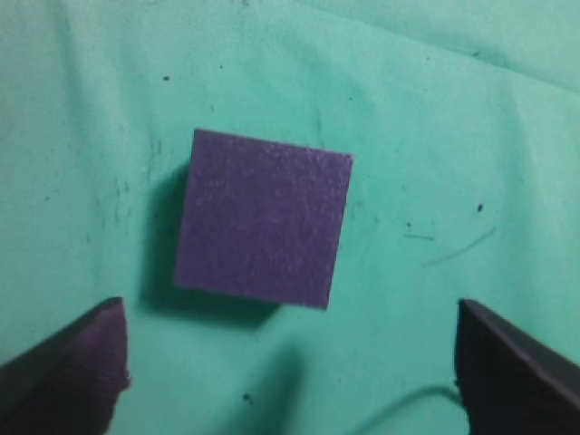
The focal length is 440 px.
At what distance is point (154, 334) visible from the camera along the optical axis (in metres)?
0.212

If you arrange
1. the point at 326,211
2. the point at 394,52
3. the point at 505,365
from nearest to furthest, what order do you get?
the point at 505,365 → the point at 326,211 → the point at 394,52

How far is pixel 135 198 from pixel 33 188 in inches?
1.84

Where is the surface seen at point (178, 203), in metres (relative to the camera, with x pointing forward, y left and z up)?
(0.206, 0.053, -0.001)

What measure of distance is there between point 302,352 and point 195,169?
11.0 centimetres

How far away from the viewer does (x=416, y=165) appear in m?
0.207

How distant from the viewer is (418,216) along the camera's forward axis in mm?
209

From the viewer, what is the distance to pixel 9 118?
0.204m

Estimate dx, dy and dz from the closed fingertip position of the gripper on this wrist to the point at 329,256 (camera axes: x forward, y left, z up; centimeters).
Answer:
(3.4, -1.4, 0.6)

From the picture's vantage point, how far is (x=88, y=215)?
0.207m

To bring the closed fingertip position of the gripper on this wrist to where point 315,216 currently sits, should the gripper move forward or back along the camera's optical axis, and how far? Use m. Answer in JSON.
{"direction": "forward", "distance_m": 0.033}

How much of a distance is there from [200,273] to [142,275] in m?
0.067

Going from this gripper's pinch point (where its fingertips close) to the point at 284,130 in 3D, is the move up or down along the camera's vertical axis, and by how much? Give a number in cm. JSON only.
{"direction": "up", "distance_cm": 5.8}

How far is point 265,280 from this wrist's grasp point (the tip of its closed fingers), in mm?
35

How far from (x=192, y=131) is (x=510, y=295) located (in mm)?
169

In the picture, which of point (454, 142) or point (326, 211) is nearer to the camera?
point (326, 211)

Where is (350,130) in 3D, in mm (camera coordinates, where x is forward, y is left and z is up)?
(206, -27, 33)

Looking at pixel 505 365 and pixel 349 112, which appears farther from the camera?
pixel 349 112

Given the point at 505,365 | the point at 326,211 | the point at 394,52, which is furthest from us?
the point at 394,52

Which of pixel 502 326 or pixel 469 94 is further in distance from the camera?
pixel 469 94

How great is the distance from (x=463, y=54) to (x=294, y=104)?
0.080 m

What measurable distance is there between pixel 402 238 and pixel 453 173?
1.51 inches

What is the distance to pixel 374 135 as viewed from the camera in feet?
0.677

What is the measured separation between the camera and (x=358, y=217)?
8.19 inches

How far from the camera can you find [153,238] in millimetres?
208

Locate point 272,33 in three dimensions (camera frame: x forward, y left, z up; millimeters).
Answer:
(202, 9, 76)

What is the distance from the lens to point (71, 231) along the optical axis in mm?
207
